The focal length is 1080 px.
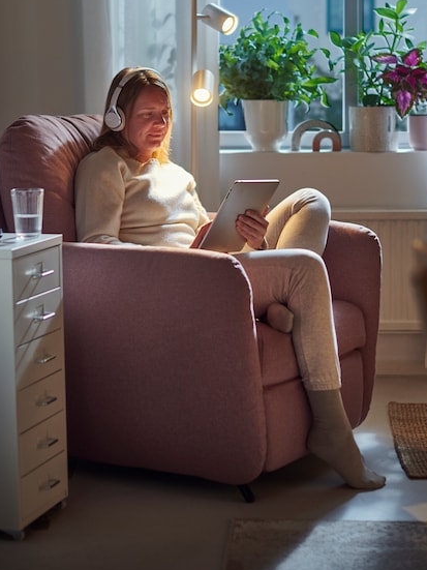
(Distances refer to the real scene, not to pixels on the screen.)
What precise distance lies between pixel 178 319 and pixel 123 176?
0.58 m

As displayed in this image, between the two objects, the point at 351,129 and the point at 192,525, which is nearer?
the point at 192,525

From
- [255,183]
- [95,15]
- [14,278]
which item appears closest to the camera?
[14,278]

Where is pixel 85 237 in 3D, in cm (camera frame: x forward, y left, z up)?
(294, 35, 13)

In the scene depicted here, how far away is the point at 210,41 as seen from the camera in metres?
3.89

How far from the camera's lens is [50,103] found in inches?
157

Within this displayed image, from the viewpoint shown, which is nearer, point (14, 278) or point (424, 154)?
point (14, 278)

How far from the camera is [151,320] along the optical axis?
2723 millimetres

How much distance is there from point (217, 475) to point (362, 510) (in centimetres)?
37

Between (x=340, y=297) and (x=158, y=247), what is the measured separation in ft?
2.32

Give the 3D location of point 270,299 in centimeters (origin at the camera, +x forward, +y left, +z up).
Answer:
(286, -15, -4)

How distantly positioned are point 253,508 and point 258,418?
23cm

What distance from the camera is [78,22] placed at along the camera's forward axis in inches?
156

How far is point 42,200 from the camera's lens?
2.83 m

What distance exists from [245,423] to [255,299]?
35 centimetres

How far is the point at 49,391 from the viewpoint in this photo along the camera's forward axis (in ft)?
8.65

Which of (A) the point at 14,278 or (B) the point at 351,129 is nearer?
(A) the point at 14,278

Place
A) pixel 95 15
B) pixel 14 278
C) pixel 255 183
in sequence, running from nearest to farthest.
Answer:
pixel 14 278 → pixel 255 183 → pixel 95 15

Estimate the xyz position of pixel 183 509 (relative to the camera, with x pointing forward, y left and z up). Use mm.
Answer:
(2720, 75, -557)

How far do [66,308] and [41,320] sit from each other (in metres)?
0.27

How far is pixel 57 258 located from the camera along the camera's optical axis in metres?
2.68

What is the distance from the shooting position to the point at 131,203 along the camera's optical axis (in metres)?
3.10

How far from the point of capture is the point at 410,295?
4.04 m
